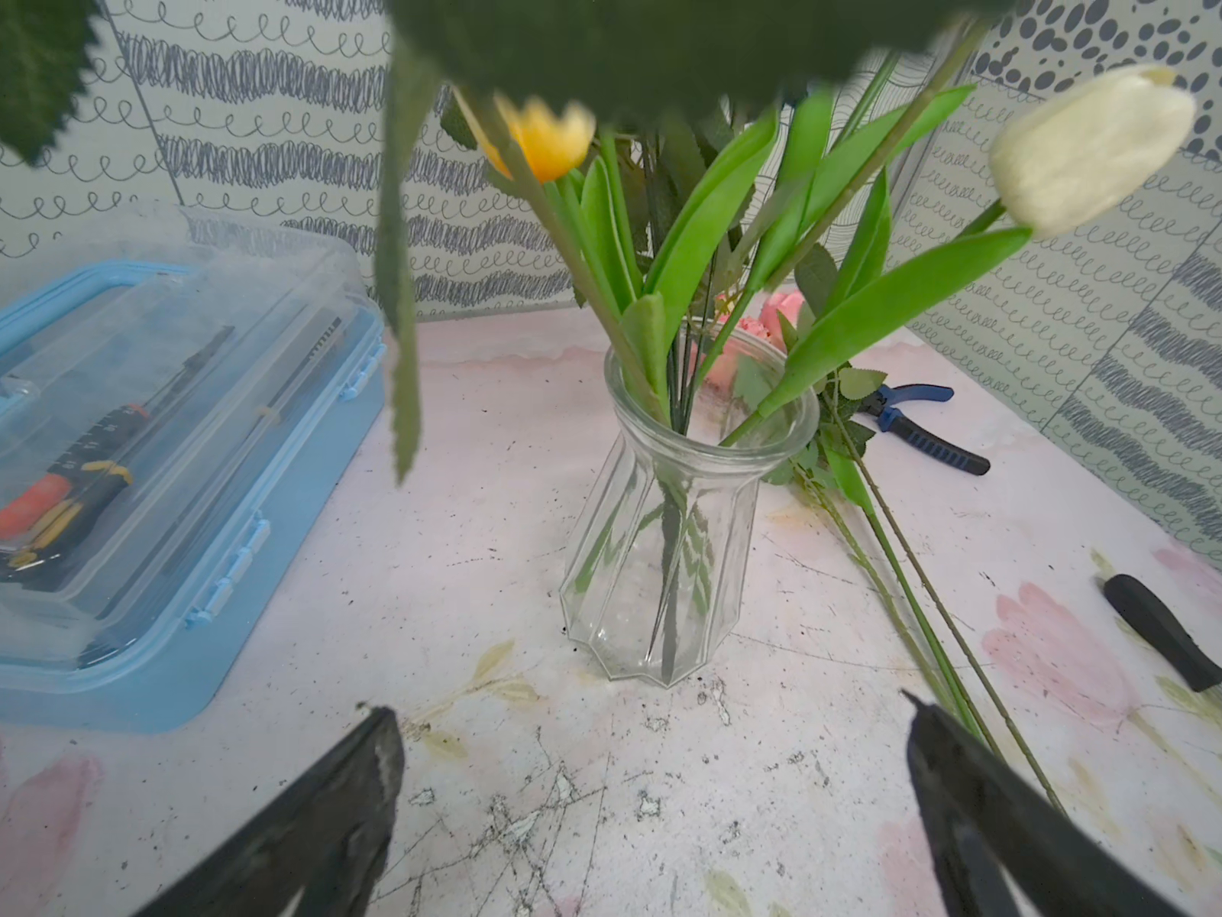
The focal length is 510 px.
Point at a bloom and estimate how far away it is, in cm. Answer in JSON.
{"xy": [1081, 150], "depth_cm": 14.0}
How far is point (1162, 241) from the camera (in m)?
0.521
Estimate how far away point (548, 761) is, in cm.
27.0
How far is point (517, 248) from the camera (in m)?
0.540
